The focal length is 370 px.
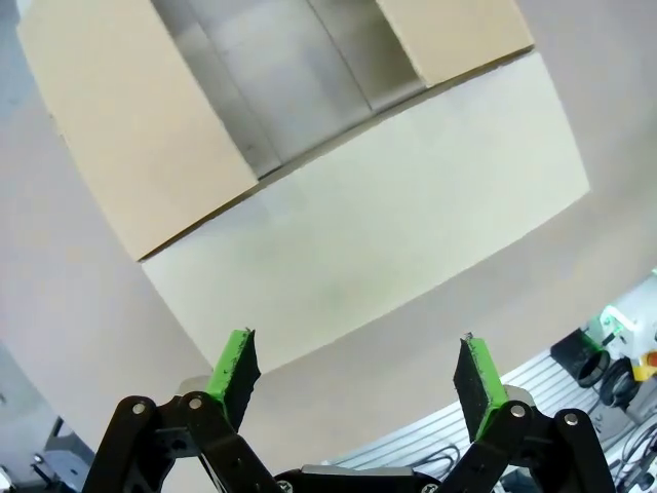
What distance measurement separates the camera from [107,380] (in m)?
0.41

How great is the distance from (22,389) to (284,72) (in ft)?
7.19

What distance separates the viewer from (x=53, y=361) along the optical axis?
1.317 feet

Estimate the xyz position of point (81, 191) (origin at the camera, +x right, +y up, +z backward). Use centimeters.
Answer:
(-26.9, 6.6, -33.9)

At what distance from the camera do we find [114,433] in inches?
3.30

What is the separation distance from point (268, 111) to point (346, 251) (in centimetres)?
16.1

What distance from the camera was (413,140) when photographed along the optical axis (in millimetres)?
247

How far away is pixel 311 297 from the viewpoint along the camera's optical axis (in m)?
0.28

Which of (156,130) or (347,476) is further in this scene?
(156,130)

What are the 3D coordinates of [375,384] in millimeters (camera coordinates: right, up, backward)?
(56, -161, -433)

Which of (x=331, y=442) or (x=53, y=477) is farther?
(x=53, y=477)

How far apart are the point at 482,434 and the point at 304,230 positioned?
7.63 inches

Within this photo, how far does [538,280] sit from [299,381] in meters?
0.32

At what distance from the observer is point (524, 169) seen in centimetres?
25.2

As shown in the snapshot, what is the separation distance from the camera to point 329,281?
27.3 centimetres

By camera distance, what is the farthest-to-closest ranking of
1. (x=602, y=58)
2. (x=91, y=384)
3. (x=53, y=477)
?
1. (x=53, y=477)
2. (x=91, y=384)
3. (x=602, y=58)

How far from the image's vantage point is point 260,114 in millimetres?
330

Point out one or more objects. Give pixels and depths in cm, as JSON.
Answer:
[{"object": "box", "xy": [370, 225], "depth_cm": 26.4}]
